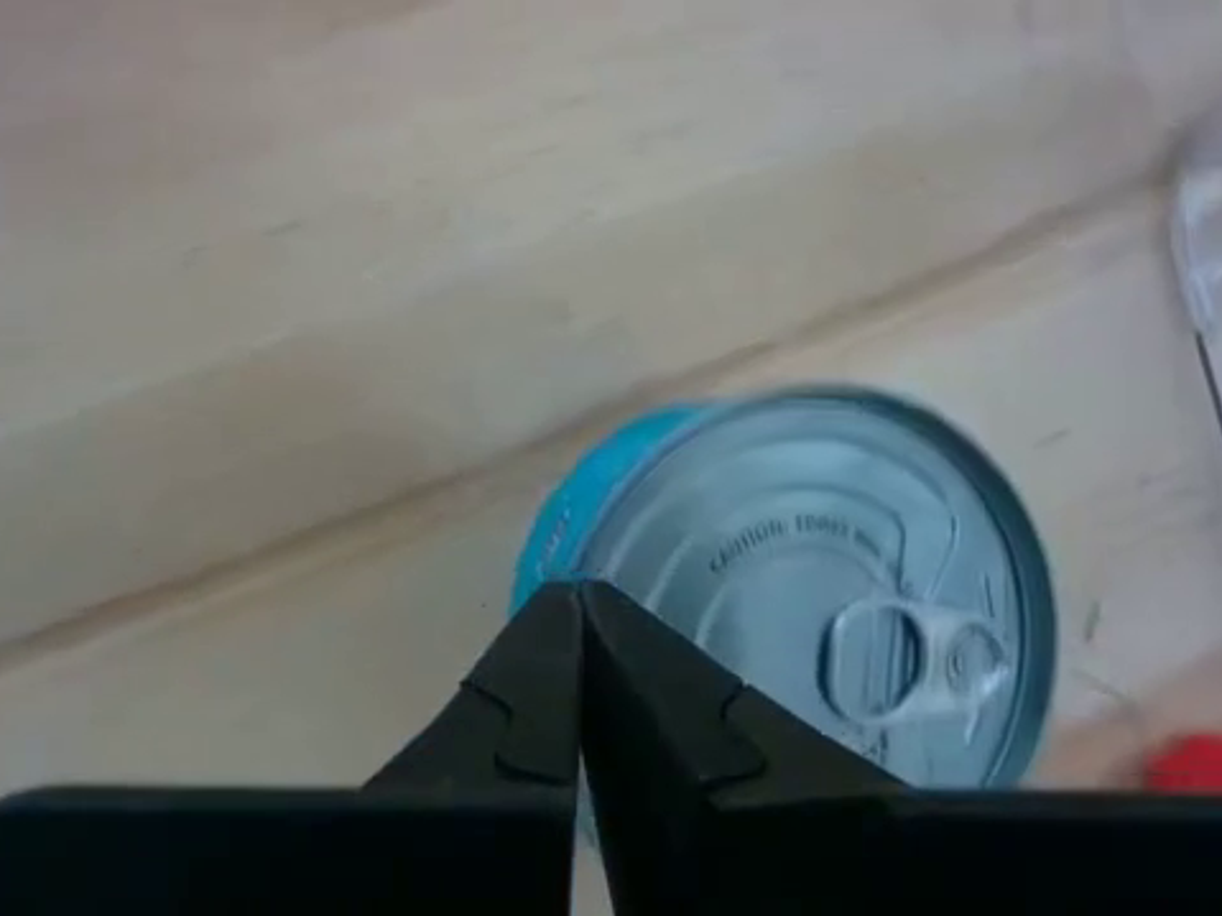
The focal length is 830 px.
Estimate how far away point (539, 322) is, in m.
0.147
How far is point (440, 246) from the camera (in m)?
0.143
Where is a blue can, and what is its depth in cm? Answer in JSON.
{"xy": [799, 613], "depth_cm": 12.3}
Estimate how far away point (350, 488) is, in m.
0.142
